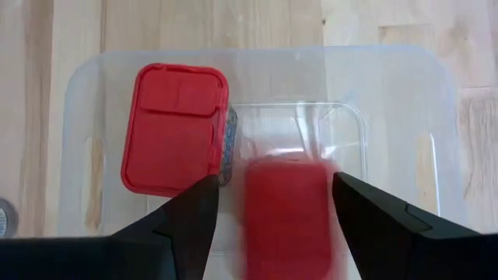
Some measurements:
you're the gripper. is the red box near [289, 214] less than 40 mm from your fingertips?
yes
